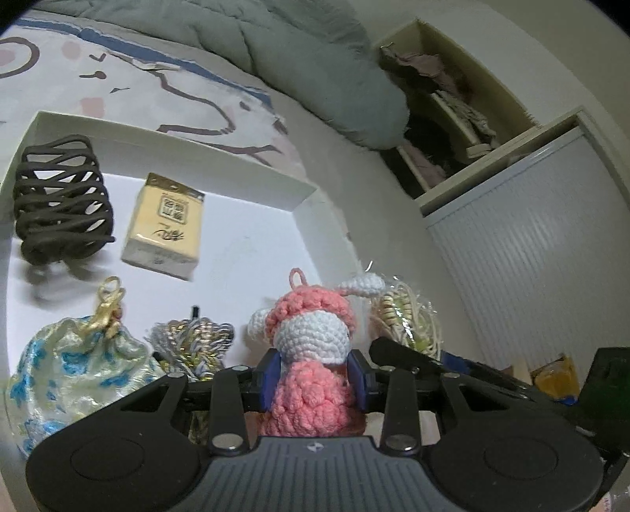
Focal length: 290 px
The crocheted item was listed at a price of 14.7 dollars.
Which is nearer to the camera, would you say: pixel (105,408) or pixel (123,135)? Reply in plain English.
Between pixel (105,408) and pixel (123,135), the one more in the foreground is pixel (105,408).
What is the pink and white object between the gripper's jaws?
A crocheted toy
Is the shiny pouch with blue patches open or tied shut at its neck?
It is tied shut at its neck.
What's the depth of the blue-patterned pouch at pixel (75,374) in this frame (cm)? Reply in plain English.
The blue-patterned pouch at pixel (75,374) is at a depth of 11 cm.
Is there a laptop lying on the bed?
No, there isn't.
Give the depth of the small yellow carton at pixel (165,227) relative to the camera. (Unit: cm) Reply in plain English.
The camera sees the small yellow carton at pixel (165,227) at a depth of 18 cm.
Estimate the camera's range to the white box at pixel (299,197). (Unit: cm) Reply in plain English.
In camera coordinates, the white box at pixel (299,197) has a depth of 34 cm.
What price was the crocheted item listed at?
14.7 dollars
